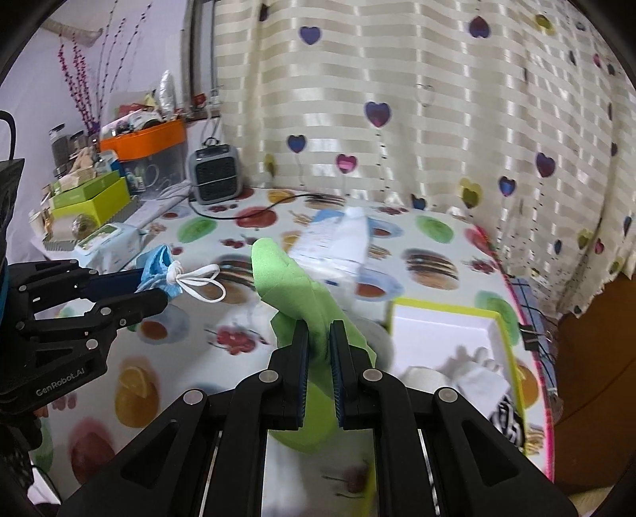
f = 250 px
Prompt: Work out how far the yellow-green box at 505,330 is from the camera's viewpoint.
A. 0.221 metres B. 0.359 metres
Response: A.

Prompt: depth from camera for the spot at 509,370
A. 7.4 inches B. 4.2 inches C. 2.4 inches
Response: A.

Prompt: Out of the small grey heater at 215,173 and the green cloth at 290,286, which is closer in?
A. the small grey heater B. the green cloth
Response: B.

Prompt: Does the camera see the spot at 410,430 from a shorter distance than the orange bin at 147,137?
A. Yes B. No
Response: A.

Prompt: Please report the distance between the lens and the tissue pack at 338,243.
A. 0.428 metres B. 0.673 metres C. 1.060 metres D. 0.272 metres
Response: D.

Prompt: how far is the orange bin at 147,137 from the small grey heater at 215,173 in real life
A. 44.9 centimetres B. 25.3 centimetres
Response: B.

